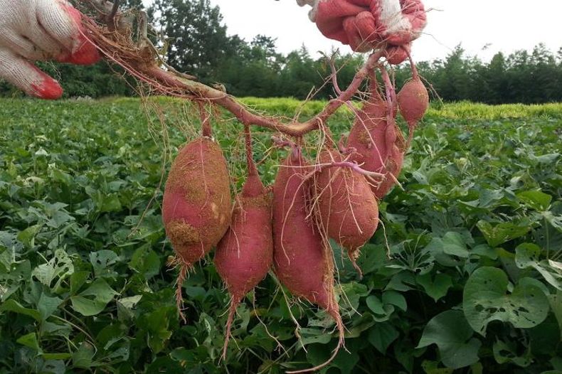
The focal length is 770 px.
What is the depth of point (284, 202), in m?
0.96
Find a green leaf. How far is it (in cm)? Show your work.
Position in the image: (501, 302)
Opposite edges: (463, 294), (548, 310)
Span in the image = √((548 − 463)² + (310 − 294)²) = 86 px
Real span ≈ 11.7 cm
Depth = focal length × real span / span in the image = 770 × 11.7 / 86 = 104.8 cm
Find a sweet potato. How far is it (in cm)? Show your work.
Position in the image: (245, 245)
Opposite edges: (224, 356), (257, 174)
Span in the image = √((257 − 224)² + (356 − 174)²) = 185 px
Real span ≈ 23.0 cm
Depth = focal length × real span / span in the image = 770 × 23.0 / 185 = 95.7 cm
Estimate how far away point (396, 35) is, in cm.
97.0
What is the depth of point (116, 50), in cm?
96.8
